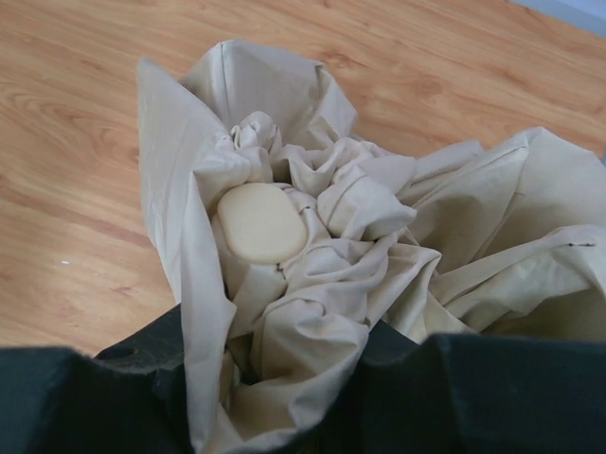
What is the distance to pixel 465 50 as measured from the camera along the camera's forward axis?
52.5cm

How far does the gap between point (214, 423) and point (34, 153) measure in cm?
50.1

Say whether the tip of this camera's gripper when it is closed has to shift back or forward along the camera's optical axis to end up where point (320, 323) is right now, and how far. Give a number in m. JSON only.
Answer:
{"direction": "back", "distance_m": 0.069}

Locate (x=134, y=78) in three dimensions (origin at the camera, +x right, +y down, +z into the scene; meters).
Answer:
(-0.201, -0.177, 0.468)

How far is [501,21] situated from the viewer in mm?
531

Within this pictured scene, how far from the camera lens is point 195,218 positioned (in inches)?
3.29

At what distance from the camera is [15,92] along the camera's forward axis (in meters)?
0.45

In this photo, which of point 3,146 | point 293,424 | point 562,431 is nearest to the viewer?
point 562,431

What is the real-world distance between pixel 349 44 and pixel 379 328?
48.5cm

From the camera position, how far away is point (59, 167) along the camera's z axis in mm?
457

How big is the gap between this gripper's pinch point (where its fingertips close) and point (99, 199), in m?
0.39

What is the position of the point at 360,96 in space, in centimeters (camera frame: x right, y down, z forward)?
(7.0, -16.1, 50.7)

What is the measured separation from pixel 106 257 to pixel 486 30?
549 mm

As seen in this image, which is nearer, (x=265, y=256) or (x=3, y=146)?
(x=265, y=256)

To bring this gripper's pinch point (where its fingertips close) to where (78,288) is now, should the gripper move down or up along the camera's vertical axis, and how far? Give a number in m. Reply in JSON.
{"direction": "down", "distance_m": 0.057}

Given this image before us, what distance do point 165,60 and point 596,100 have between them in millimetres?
548

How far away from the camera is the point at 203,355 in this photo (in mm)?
71

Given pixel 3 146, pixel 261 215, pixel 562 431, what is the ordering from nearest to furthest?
pixel 562 431
pixel 261 215
pixel 3 146

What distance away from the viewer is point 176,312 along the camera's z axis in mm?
93

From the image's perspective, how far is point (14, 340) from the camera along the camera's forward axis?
45.2 centimetres

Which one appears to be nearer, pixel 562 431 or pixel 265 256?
pixel 562 431

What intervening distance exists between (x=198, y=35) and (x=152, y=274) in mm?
294

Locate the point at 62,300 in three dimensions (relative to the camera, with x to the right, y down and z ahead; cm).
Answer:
(-28.5, 8.7, 45.9)

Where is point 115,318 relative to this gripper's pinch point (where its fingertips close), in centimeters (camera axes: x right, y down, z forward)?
(-20.5, 9.2, 32.0)

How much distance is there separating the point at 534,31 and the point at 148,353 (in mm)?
629

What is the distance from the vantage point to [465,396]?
0.107 ft

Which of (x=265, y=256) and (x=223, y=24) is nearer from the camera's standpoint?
(x=265, y=256)
